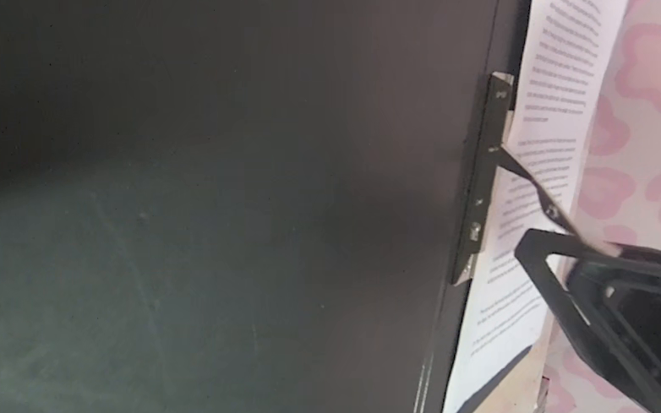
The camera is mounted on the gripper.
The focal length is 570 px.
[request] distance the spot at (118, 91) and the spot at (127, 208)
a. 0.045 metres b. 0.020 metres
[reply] b
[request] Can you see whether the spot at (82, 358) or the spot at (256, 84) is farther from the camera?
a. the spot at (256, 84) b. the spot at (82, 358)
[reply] a
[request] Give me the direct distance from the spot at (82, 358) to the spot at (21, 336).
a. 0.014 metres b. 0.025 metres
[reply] a
